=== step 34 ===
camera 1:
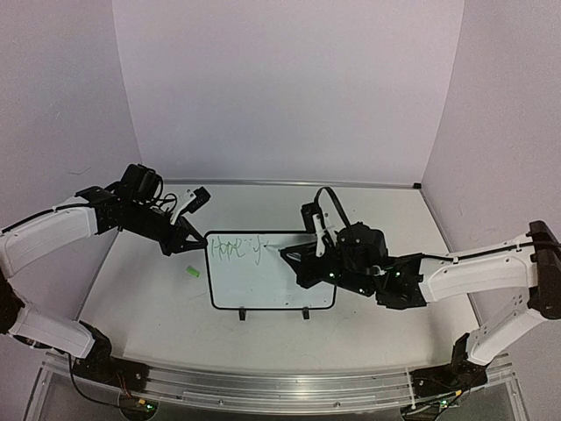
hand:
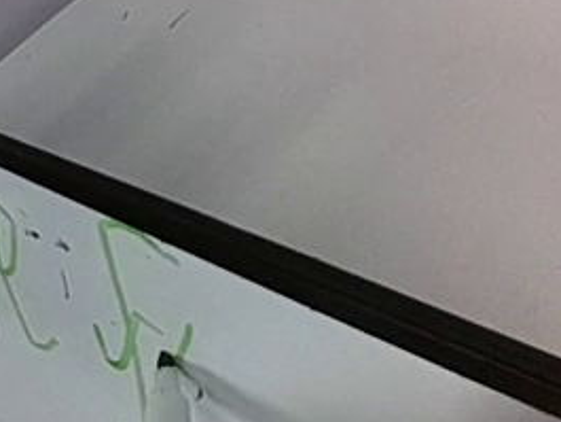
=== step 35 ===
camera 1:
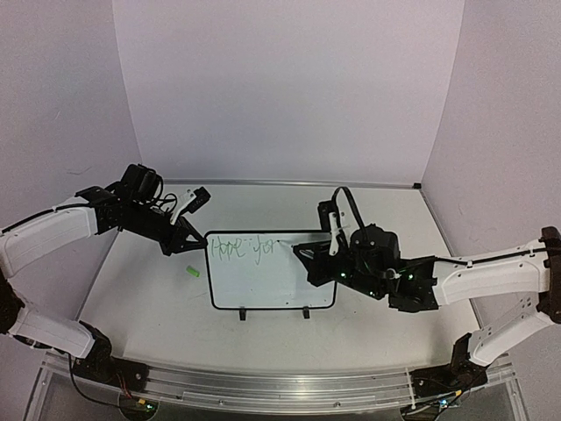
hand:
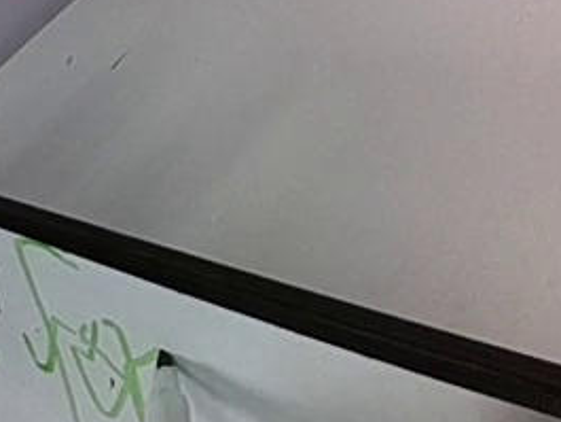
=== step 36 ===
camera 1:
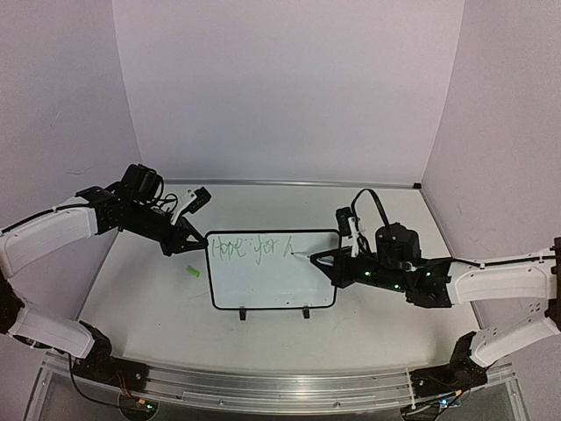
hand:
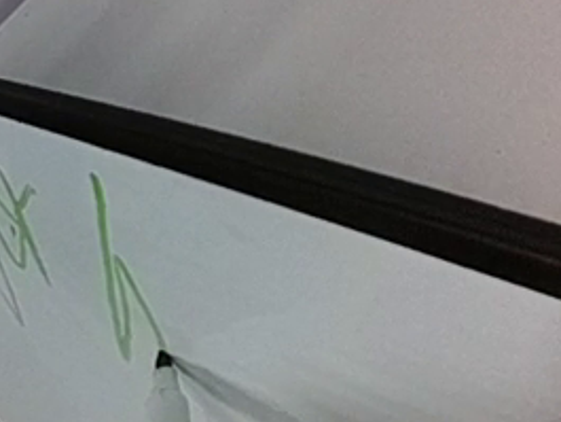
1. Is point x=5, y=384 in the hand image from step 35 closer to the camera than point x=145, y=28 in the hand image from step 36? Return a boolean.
true
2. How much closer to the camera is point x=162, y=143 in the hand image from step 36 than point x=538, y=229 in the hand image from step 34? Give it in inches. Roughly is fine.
10 inches
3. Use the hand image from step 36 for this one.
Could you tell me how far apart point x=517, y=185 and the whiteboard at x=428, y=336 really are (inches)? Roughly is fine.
11 inches
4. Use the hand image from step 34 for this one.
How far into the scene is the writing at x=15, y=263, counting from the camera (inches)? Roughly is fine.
7 inches
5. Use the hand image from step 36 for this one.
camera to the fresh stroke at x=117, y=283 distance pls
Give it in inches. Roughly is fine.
5 inches
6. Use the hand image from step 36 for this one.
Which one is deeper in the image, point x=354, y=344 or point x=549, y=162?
point x=549, y=162
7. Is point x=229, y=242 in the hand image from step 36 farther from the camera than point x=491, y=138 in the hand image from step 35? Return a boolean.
false
